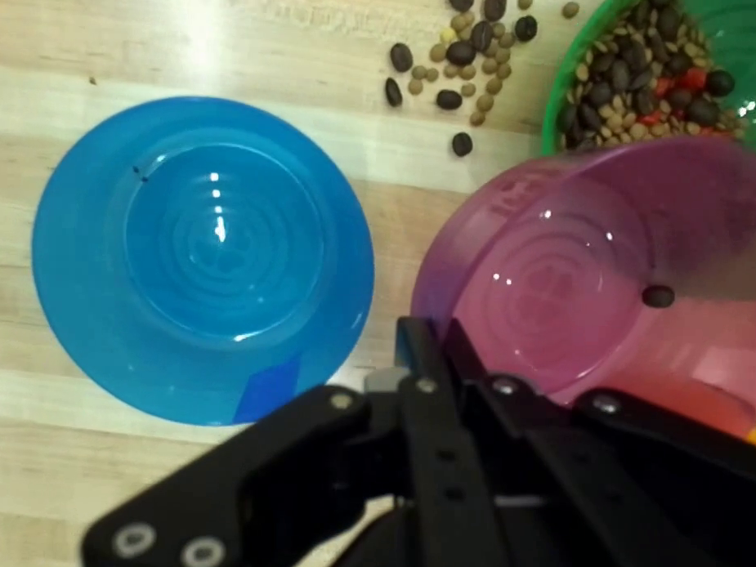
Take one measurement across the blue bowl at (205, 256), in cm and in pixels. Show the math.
Real size ≈ 13.7 cm
Edge pixels: (58, 340), (343, 177)
Apparent size = sqrt((343 - 58)^2 + (340 - 177)^2) = 328 px
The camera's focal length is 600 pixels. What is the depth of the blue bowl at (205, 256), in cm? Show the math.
Distance = focal length * real size / apparent size = 600 * 13.7 / 328 = 25.1 cm
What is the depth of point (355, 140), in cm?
24.0
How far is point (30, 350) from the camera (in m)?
0.27
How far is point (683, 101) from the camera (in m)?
0.22
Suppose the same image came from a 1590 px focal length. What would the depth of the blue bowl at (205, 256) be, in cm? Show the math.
Distance = focal length * real size / apparent size = 1590 * 13.7 / 328 = 66.4 cm
